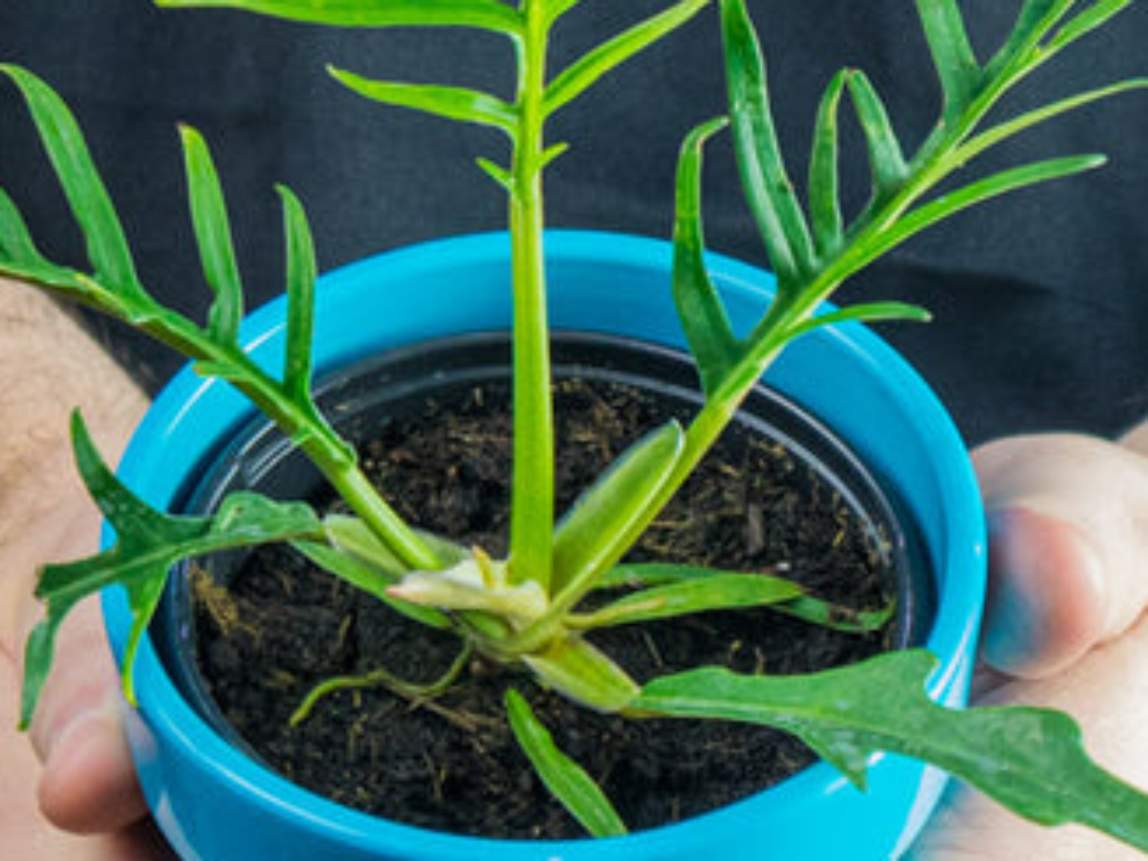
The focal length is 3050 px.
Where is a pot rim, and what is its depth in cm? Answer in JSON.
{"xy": [610, 848], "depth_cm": 48.0}
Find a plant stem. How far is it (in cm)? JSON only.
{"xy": [537, 120], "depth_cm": 49.7}
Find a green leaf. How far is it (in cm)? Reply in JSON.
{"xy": [992, 764], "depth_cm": 44.5}
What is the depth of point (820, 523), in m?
0.563
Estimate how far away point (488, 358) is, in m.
0.599
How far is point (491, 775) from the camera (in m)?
0.527
